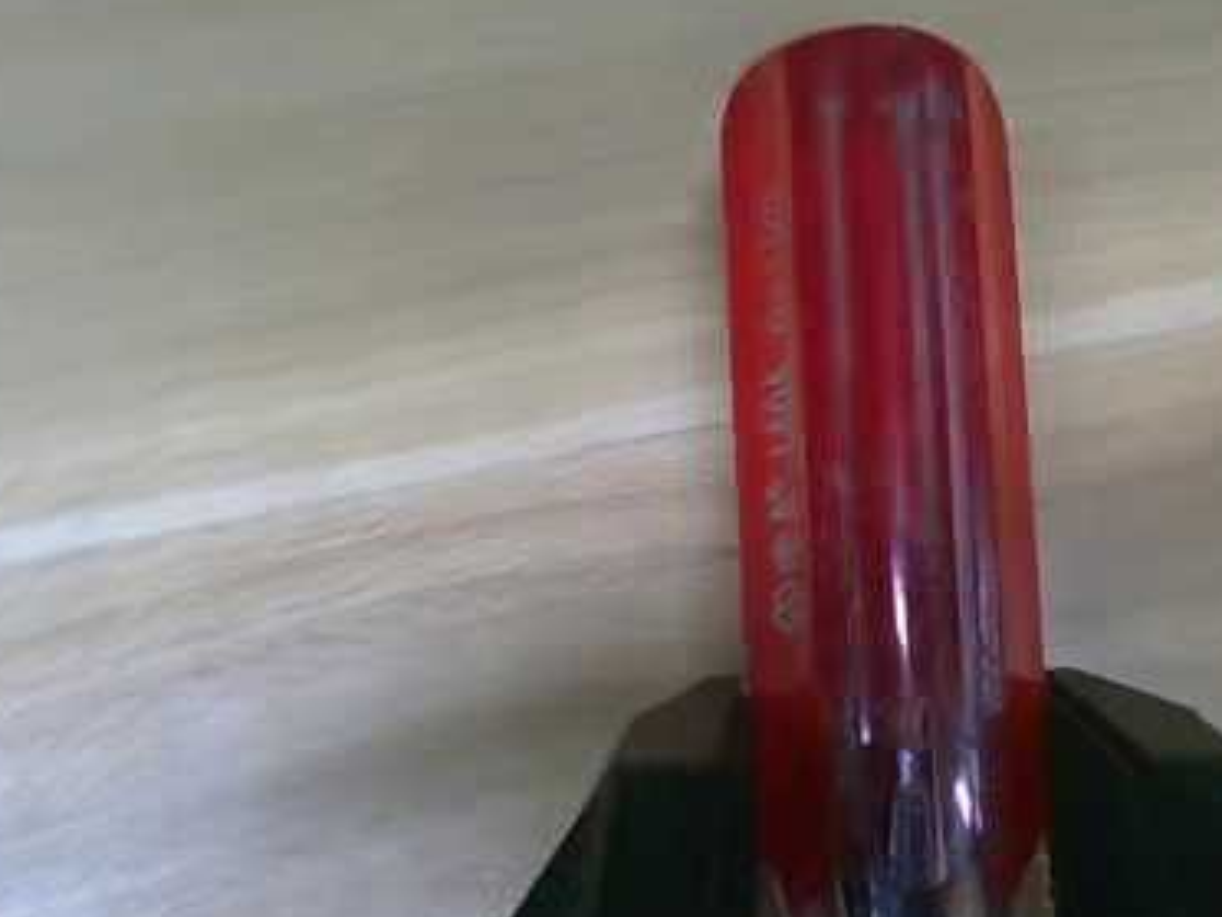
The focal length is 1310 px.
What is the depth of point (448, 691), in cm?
11.0
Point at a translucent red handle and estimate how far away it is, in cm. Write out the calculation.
Pixel: (891, 589)
Opposite edges: (748, 627), (1036, 612)
Span in pixels = √((1036 - 748)² + (627 - 612)²) = 288 px
Physical span ≈ 2.1 cm
Distance = focal length · physical span / span in pixels = 1310 · 2.1 / 288 = 9.6 cm
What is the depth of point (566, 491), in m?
0.11
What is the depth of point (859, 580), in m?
0.09
